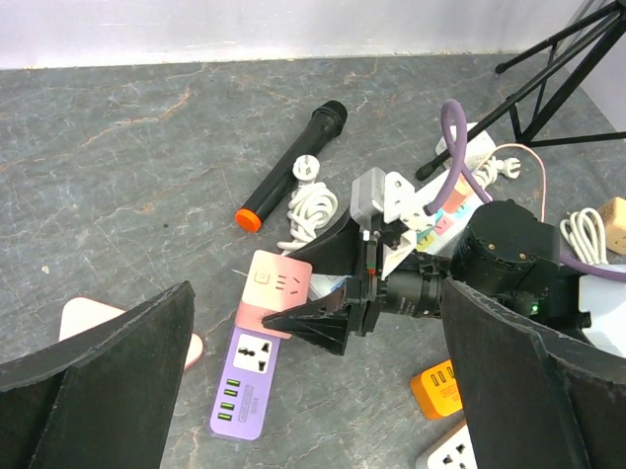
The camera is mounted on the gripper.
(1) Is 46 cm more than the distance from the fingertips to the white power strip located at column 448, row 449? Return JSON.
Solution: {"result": true}
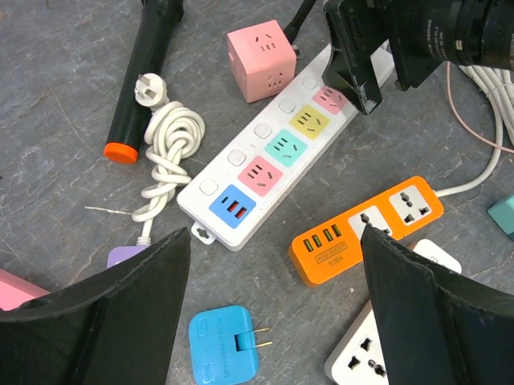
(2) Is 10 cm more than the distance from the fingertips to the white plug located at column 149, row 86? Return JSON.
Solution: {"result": false}
